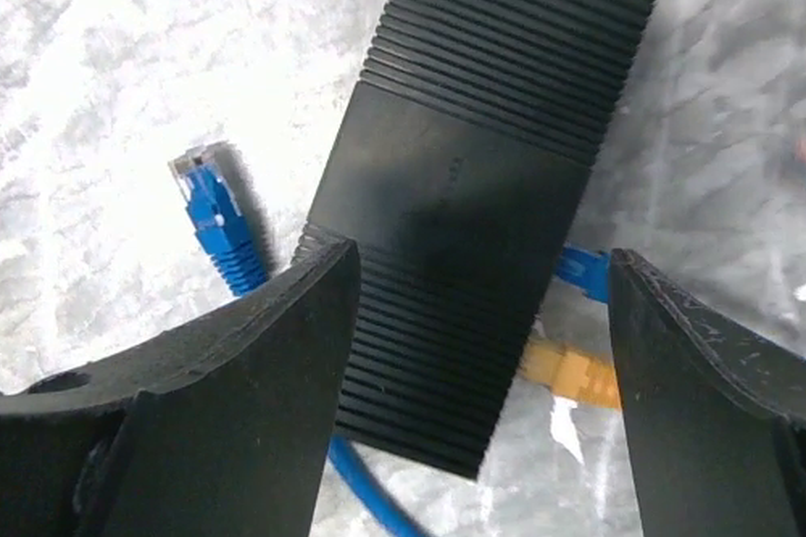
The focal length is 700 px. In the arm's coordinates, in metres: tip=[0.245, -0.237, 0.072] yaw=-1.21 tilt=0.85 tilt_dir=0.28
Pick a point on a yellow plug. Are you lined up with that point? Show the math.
Yellow plug: at (560, 368)
Where the gripper would land, going straight down: (474, 241)
Gap right in the image ≈ 0.026 m
Gap up in the image ≈ -0.041 m
Image right, in the arm's axes = (cos(yaw), sin(yaw)) = (cos(-1.21), sin(-1.21)) = (0.353, -0.936)
Image up, in the arm's axes = (-sin(yaw), cos(yaw)) = (0.936, 0.353)
Move = gap right × image right + gap up × image up = 0.026 × (0.353, -0.936) + (-0.041) × (0.936, 0.353) = (-0.029, -0.039) m
New position = tip + move = (0.245, -0.237) + (-0.029, -0.039) = (0.216, -0.276) m
Length of the move = √((-0.029)² + (-0.039)²) = 0.049 m
Lined up (within 0.02 m)? 0.049 ≥ 0.02, so no
